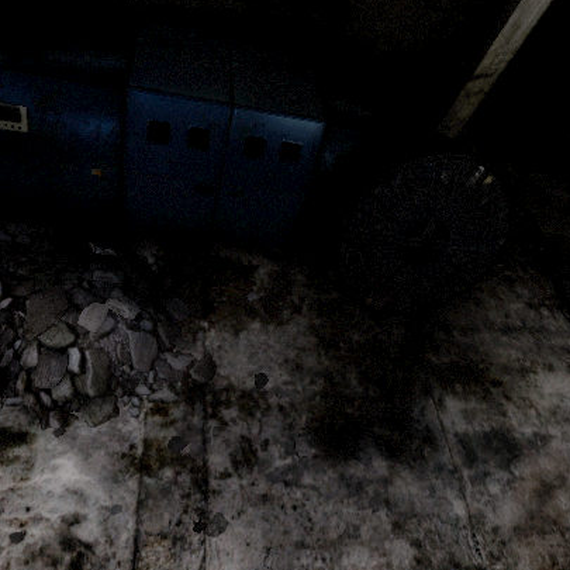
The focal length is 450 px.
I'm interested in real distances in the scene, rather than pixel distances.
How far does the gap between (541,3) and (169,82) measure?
5544mm

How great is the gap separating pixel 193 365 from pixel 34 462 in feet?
5.49

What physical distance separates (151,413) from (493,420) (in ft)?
13.1

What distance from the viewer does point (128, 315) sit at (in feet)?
15.1

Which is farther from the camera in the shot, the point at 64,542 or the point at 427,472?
the point at 427,472

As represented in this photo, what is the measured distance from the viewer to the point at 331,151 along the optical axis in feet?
17.0

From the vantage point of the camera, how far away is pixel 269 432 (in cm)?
472

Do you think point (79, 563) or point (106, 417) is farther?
point (106, 417)

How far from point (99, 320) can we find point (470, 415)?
4367 millimetres

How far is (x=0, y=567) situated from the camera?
3531 millimetres

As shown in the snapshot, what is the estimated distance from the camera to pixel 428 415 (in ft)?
17.6

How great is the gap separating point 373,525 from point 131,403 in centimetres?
265

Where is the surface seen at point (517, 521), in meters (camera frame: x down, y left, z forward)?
(2.48, -2.43, 4.96)

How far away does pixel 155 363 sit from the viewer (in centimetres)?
475

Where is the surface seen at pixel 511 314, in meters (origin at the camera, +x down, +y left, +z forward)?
(0.41, -3.27, 6.69)

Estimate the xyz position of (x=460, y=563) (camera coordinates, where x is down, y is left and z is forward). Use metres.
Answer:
(2.69, -1.69, 4.56)

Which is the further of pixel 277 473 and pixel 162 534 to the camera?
pixel 277 473

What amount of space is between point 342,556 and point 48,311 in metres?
3.60

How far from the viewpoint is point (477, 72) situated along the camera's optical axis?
23.6 feet

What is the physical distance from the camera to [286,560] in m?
4.13

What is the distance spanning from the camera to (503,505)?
16.4ft

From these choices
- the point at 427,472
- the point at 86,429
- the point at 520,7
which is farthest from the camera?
the point at 520,7

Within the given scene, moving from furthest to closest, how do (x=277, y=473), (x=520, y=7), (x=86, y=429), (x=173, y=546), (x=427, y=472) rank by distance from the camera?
(x=520, y=7) > (x=427, y=472) > (x=277, y=473) > (x=86, y=429) > (x=173, y=546)
